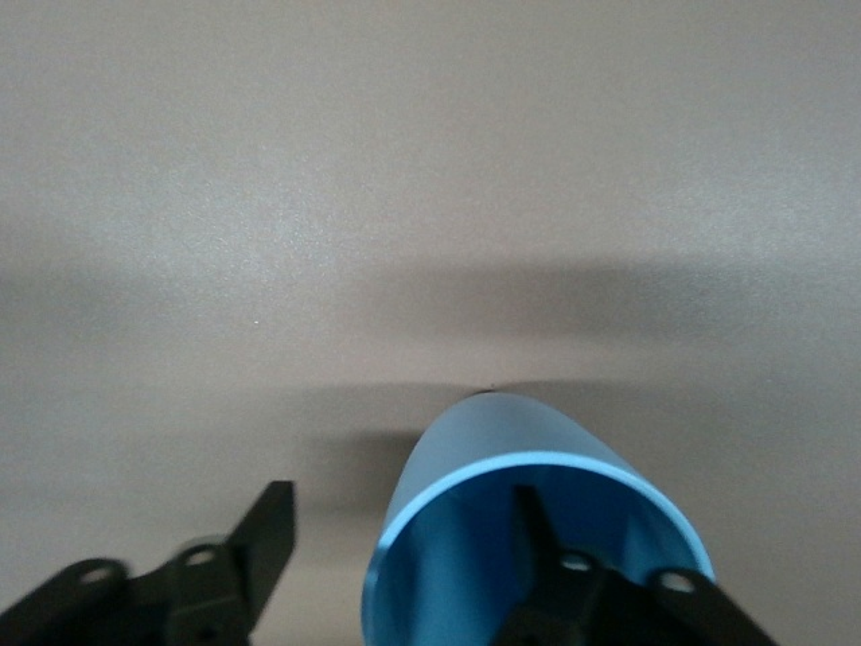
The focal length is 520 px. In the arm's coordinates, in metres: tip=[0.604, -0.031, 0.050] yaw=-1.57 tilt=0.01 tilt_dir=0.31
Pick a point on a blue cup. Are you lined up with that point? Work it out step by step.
Blue cup: pixel (444, 586)
Spot straight below the gripper: (402, 525)
Gap right in the picture ≈ 0.013 m
Gap up in the picture ≈ -0.023 m
Picture right, in the arm's axes = (cos(yaw), sin(yaw)) = (cos(-1.57), sin(-1.57)) = (0.001, -1.000)
Picture up, in the arm's axes = (-sin(yaw), cos(yaw)) = (1.000, 0.001)
Move = gap right × picture right + gap up × picture up = 0.013 × (0.001, -1.000) + (-0.023) × (1.000, 0.001) = (-0.023, -0.013) m
Goal = tip + move = (0.604, -0.031) + (-0.023, -0.013) = (0.581, -0.044) m
Length of the move = √((-0.023)² + (-0.013)²) = 0.026 m
Lined up (within 0.02 m)? 0.026 ≥ 0.02, so no
